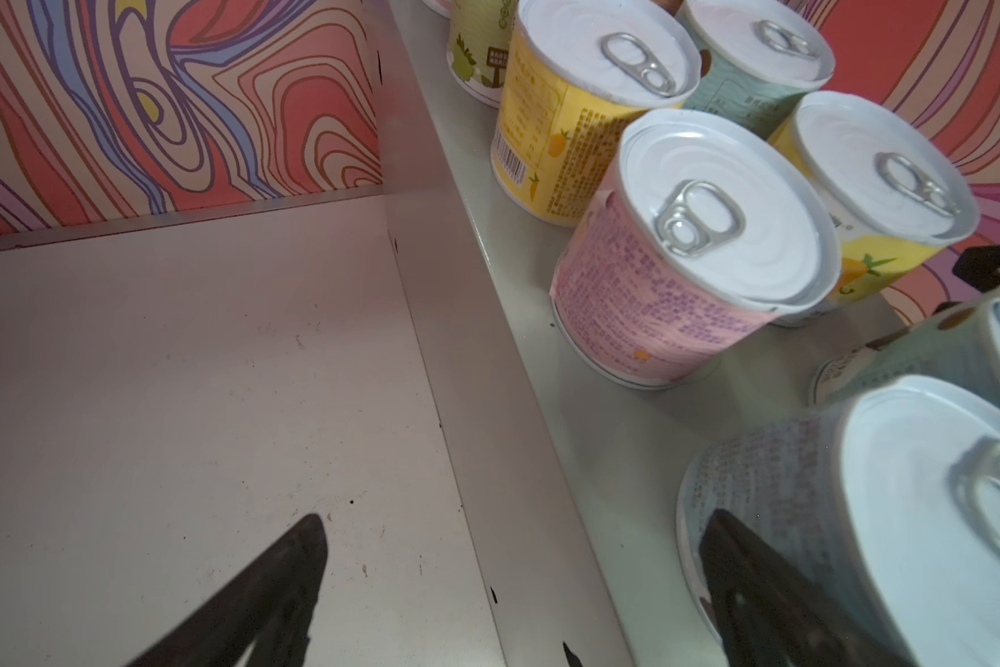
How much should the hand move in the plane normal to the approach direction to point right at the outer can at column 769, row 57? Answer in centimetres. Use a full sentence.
The sideways and vertical offset from the gripper's axis to the outer can at column 769, row 57 is 11.8 cm right and 11.0 cm up.

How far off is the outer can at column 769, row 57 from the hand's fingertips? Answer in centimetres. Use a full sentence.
The separation between the fingertips and the outer can at column 769, row 57 measures 21.2 cm.

